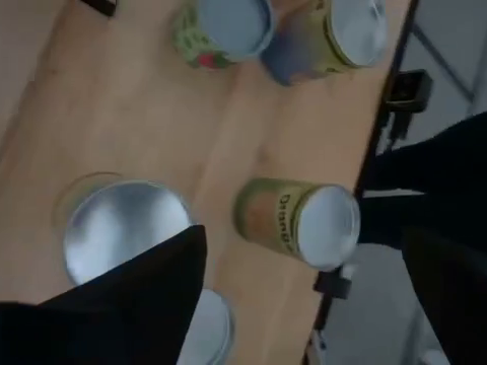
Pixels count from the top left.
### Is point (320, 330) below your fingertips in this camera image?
Yes

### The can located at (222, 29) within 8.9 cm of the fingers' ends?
No

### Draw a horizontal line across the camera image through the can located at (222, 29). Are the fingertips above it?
No

